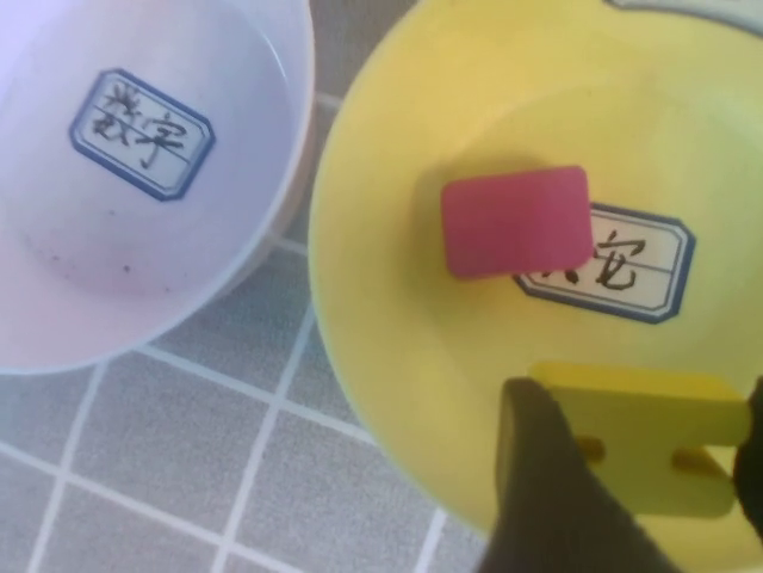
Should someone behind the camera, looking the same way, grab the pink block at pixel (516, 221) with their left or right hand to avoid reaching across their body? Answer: right
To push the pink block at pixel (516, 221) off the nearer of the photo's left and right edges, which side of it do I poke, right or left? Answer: left
